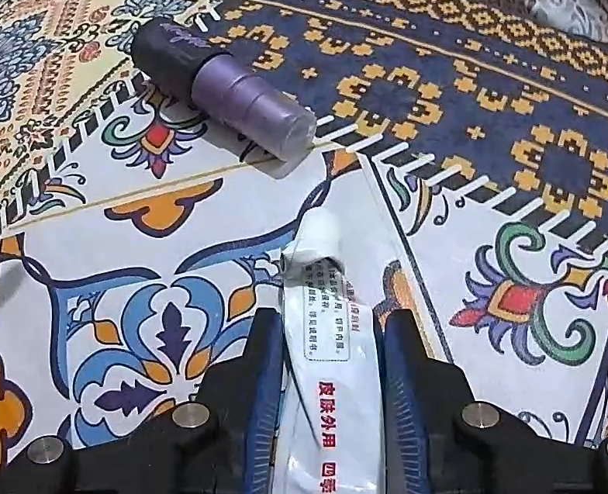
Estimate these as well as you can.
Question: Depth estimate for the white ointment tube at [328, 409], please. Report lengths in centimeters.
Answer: 11.2 centimeters.

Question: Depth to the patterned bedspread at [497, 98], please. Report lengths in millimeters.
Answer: 170 millimeters.

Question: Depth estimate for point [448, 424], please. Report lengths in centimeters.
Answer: 7.9 centimeters.

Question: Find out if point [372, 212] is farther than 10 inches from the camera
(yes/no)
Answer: No.

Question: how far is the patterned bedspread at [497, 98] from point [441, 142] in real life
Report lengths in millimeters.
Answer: 35 millimeters.

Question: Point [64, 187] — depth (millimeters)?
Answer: 168 millimeters.

